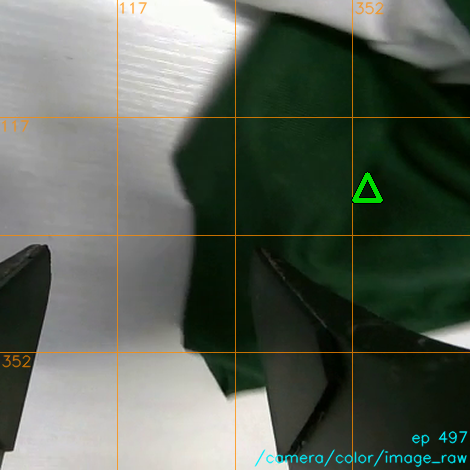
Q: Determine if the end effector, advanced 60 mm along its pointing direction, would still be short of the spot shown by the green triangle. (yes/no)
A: No.
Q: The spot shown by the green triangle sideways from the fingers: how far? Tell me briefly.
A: Estimate: 77 mm right.
